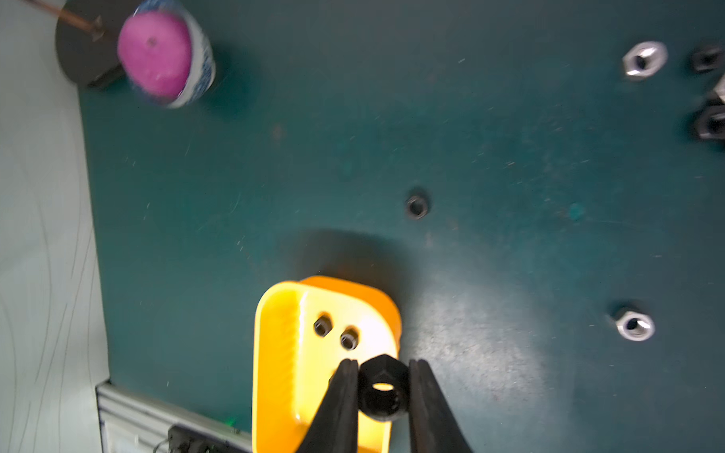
Checking the spot at column 434, row 252 against the black nut at column 383, row 399, the farther from the camera turns out to be the spot at column 434, row 252.
The distance between the lens and the spot at column 337, row 124 is thirty-two centimetres.
Checking the spot at column 138, row 176 against the spot at column 508, row 136, the farther from the camera turns out to be the spot at column 138, row 176.
Between the spot at column 525, row 450 and the spot at column 671, row 327, the one more in the foreground is the spot at column 671, row 327.
